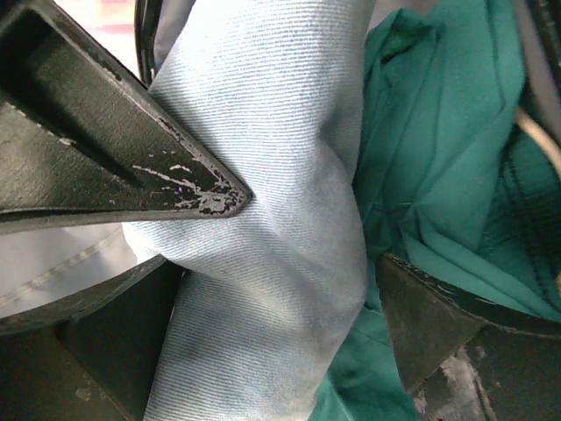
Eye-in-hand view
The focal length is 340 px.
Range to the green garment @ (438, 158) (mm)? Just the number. 162
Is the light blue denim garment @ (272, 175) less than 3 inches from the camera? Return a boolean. false
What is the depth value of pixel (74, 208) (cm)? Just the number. 10.0
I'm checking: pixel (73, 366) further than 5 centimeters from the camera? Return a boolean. true
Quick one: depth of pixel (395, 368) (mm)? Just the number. 170
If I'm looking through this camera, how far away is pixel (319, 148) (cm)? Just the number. 10.8
